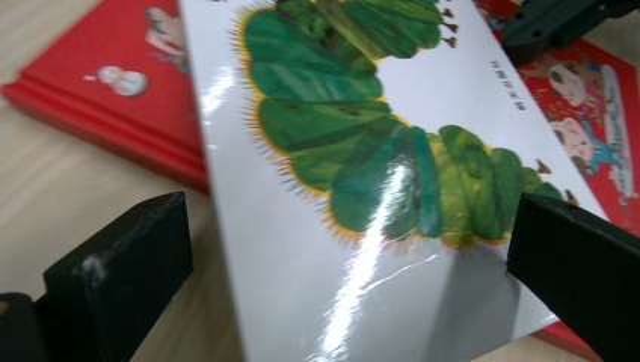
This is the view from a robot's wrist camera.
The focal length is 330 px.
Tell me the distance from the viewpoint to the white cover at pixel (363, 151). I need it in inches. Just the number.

3.9

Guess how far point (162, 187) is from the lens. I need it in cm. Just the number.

10.4

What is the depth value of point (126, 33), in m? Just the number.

0.110

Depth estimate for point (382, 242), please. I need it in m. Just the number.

0.087

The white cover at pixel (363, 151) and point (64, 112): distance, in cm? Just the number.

8.9

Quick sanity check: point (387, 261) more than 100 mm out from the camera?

no

